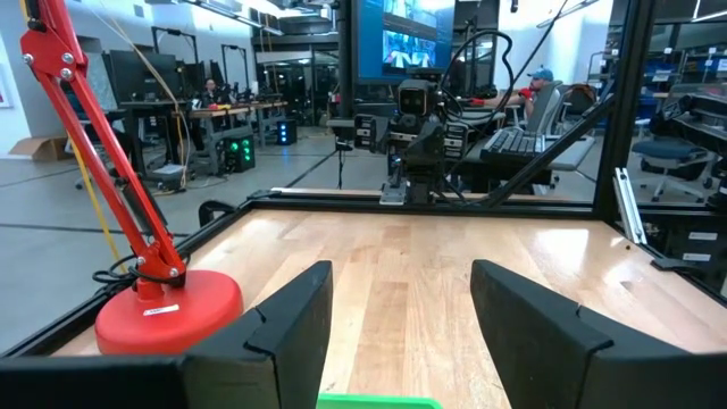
depth from camera for the surface at (512, 242)
Answer:
around 0.61 m
Where along the depth axis is the surface at (406, 83), counting from the camera?
Answer:
around 0.58 m
Depth reading at the surface at (374, 182)?
Answer:
around 3.27 m
